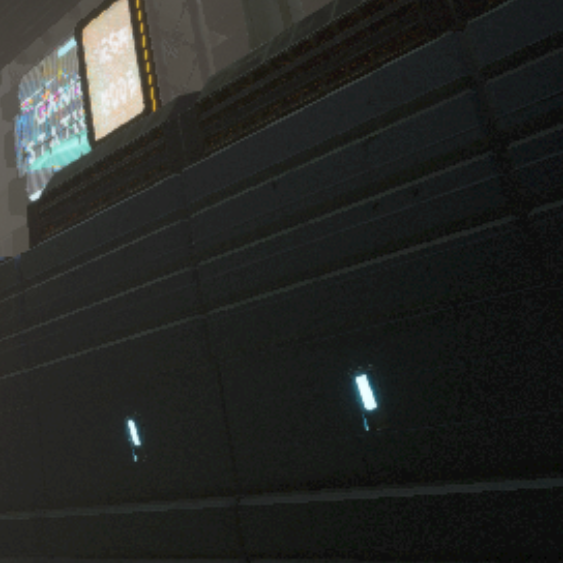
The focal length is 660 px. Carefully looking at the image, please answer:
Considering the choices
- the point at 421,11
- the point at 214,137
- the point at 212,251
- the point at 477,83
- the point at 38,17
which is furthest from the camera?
the point at 38,17

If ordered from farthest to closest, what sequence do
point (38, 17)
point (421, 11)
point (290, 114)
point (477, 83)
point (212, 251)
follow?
point (38, 17) → point (212, 251) → point (290, 114) → point (421, 11) → point (477, 83)

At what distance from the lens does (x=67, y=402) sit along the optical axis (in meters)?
15.3

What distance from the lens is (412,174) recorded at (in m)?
9.85

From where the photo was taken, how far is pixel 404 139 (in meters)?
9.75

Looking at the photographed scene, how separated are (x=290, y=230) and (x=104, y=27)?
25.0 meters

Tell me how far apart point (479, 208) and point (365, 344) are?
109 inches

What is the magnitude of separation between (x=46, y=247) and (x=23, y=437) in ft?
15.2

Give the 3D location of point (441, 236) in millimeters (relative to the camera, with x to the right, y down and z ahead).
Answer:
(2270, -698, 9687)

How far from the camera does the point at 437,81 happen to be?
30.9 feet

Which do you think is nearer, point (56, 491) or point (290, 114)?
point (290, 114)

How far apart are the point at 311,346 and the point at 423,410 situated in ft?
6.74

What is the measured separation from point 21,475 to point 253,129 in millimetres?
10251

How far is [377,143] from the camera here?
10027mm

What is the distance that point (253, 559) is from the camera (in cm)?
1192

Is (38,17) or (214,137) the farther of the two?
(38,17)

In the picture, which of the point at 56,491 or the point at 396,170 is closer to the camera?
the point at 396,170

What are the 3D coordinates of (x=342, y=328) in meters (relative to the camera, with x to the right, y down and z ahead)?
(0.93, 0.65, 10.75)

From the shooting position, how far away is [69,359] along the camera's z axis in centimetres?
1490

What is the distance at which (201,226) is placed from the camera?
486 inches

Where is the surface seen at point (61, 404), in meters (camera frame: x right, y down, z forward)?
(-5.06, 2.71, 15.43)

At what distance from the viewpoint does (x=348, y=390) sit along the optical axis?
10708mm

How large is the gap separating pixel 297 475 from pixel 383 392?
2.18m
